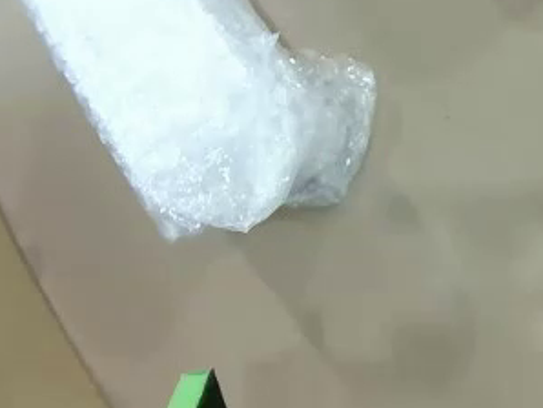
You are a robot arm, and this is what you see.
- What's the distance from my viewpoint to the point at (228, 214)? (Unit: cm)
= 18.3
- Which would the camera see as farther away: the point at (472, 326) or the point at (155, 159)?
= point at (472, 326)
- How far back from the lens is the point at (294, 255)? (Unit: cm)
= 25.9
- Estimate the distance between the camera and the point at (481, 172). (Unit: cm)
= 23.8
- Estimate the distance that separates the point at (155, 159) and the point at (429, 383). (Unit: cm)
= 13.1
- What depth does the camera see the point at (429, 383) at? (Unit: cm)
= 23.8
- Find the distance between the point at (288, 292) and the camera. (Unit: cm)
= 25.9
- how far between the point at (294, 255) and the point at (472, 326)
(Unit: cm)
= 7.4
